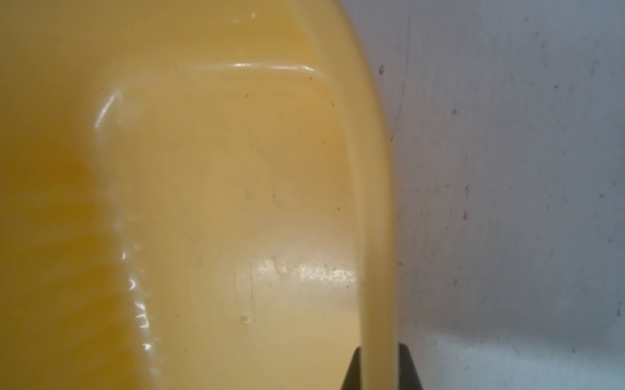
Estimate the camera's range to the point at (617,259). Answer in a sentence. The distance from the camera to the point at (617,259) comes out to 7.7 cm.
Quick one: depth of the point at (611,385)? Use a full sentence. The point at (611,385) appears at a camera distance of 8.4 cm.
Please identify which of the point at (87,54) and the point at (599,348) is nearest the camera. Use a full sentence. In the comparison between the point at (87,54) and the point at (599,348), the closer to the camera is the point at (599,348).
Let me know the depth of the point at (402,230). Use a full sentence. From where the picture was taken, the point at (402,230) is about 10.6 cm away.
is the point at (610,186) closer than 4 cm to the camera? No
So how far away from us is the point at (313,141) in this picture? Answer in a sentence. The distance from the camera to the point at (313,141) comes out to 10.6 cm.
